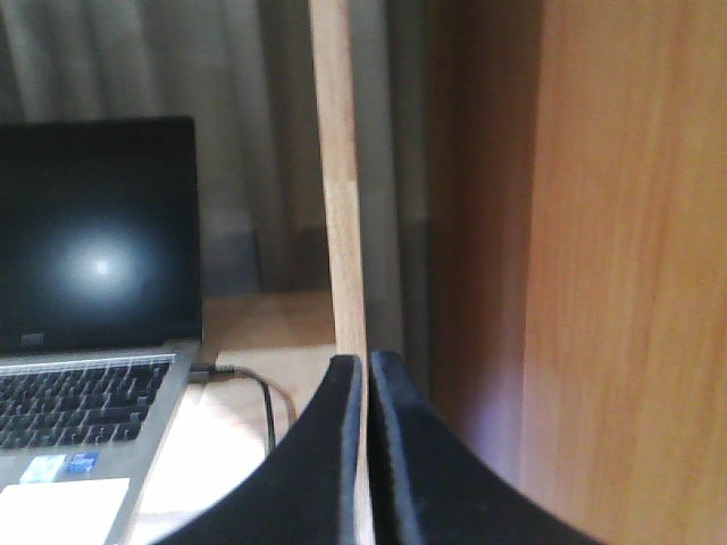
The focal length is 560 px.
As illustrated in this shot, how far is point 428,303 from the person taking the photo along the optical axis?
78.5cm

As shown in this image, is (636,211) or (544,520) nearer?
(544,520)

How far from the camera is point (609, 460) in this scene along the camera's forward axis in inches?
13.48

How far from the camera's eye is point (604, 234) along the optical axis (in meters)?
0.328

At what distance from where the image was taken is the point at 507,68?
0.434m

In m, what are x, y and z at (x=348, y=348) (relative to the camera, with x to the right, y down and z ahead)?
(-0.009, 0.058, 0.339)

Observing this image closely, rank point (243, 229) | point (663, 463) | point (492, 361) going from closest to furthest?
point (663, 463)
point (492, 361)
point (243, 229)

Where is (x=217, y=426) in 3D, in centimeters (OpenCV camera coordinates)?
(-11.0, 13.1, 42.3)

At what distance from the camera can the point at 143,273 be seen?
533 mm

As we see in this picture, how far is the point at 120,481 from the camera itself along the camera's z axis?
0.361 m

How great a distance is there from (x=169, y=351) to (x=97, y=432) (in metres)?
0.109

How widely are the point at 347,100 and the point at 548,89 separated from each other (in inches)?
6.22

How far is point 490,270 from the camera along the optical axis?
0.492m

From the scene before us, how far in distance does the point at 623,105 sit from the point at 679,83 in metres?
0.040

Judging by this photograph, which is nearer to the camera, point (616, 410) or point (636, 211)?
point (636, 211)

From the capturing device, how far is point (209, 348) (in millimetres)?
532

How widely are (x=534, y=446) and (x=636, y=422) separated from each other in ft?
0.358

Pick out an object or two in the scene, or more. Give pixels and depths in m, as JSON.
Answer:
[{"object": "reddish-brown wood panel", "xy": [625, 260], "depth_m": 0.312}]
